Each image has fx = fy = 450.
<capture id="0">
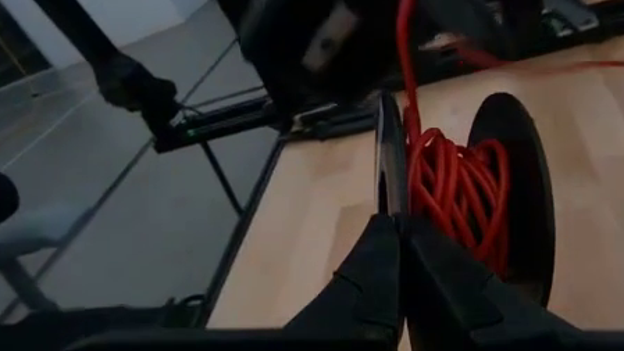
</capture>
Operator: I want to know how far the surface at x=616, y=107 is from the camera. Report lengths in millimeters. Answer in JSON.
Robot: {"answer_mm": 433}
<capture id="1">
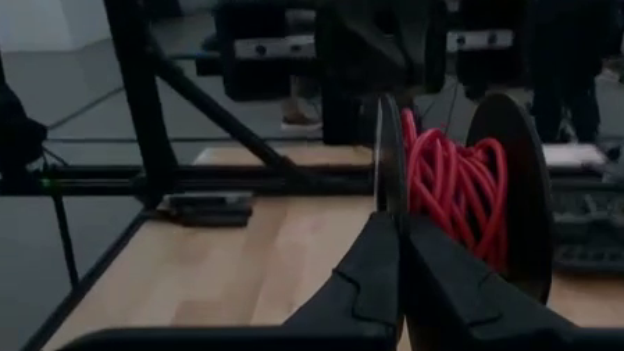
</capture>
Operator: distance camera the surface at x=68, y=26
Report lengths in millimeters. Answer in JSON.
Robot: {"answer_mm": 5060}
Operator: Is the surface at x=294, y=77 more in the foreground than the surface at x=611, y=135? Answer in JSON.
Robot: {"answer": true}
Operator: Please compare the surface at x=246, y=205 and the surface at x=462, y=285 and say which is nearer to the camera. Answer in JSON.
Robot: {"answer": "surface at x=462, y=285"}
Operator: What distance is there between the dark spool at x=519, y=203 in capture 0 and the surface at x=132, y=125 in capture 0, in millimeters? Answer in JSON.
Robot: {"answer_mm": 3688}
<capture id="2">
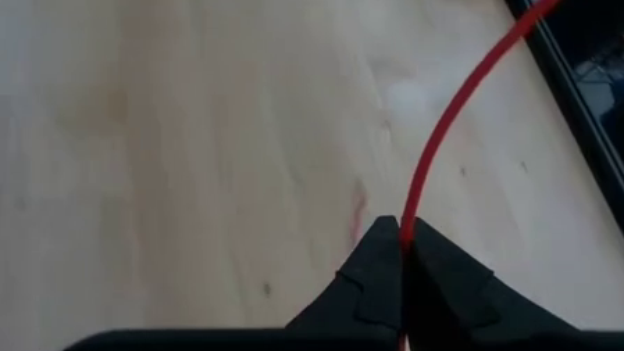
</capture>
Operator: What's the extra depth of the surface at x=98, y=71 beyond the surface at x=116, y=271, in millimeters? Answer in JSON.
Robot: {"answer_mm": 39}
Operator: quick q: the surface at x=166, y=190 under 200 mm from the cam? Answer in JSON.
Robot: {"answer": false}
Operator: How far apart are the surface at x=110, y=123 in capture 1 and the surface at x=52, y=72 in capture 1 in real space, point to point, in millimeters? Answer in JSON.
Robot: {"answer_mm": 1842}
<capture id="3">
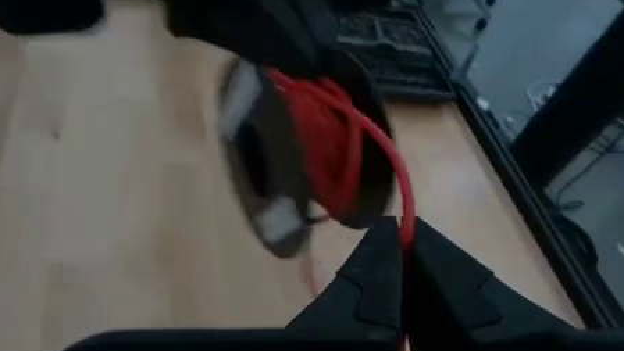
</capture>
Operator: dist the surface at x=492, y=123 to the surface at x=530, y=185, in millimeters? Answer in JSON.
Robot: {"answer_mm": 106}
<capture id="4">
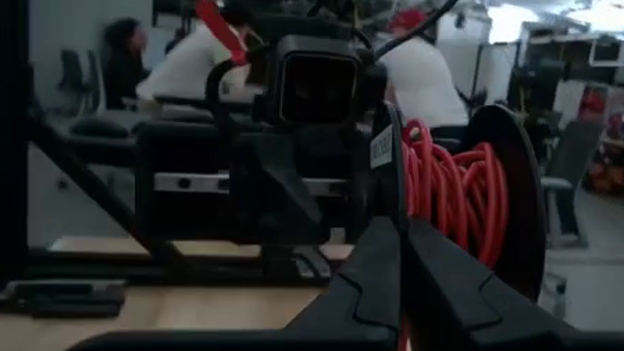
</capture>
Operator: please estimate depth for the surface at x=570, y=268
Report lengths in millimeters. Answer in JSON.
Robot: {"answer_mm": 3140}
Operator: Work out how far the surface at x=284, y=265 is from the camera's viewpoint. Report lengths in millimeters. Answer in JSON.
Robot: {"answer_mm": 719}
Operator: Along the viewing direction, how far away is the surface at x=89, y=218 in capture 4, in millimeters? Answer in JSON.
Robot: {"answer_mm": 3040}
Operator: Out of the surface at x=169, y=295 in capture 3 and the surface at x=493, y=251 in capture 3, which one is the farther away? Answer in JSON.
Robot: {"answer": "surface at x=493, y=251 in capture 3"}
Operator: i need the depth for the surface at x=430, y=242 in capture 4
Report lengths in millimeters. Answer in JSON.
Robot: {"answer_mm": 87}
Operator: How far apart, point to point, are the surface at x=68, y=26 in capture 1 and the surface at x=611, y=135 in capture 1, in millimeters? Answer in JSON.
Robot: {"answer_mm": 5282}
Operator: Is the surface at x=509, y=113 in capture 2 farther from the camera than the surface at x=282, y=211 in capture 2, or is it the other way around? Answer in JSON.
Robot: {"answer": "surface at x=509, y=113 in capture 2"}
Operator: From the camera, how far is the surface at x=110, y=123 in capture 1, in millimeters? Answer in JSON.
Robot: {"answer_mm": 3327}
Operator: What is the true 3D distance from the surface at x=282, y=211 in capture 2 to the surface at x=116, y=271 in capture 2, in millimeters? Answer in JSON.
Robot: {"answer_mm": 89}
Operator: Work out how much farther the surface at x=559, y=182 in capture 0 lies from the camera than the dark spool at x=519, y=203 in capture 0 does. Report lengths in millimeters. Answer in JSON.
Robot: {"answer_mm": 277}
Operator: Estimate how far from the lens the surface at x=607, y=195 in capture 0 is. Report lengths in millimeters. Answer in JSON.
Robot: {"answer_mm": 361}
